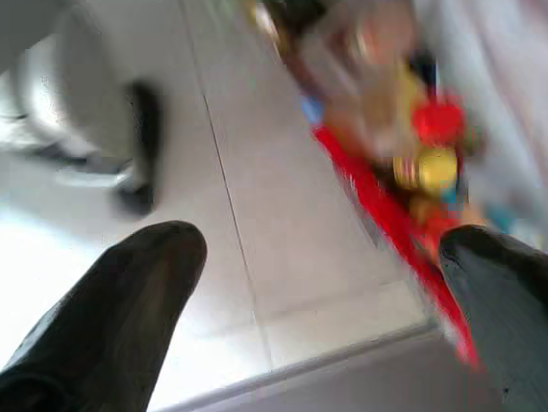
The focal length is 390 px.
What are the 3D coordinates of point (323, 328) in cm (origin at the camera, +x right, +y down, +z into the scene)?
(9.6, 23.6, 75.4)

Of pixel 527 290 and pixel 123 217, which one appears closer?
pixel 527 290

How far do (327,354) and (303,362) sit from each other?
0.05m

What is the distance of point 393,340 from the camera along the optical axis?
767 millimetres

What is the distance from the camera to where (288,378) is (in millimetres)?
738

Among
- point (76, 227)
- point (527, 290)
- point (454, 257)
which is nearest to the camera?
point (527, 290)

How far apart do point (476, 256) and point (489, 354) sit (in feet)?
0.07

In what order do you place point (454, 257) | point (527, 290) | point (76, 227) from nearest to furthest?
point (527, 290)
point (454, 257)
point (76, 227)

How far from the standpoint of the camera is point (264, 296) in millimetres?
726

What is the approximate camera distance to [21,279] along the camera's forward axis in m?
0.68

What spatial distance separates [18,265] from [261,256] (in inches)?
16.21

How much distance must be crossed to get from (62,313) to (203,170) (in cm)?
62.8

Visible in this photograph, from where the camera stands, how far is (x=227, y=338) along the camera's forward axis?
2.396 ft

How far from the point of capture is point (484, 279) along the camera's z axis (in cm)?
7.9

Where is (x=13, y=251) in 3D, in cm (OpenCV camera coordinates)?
(-43.7, 7.6, 66.9)

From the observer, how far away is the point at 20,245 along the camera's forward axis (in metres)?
0.67

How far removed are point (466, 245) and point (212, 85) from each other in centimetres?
63.3

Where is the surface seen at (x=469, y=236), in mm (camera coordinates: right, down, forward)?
(45, 7, 88)

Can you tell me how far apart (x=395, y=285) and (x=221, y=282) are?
335mm

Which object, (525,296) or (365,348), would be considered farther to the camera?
(365,348)

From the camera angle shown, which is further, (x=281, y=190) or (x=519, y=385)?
(x=281, y=190)

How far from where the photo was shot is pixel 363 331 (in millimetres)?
765

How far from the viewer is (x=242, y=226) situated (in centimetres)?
70.1
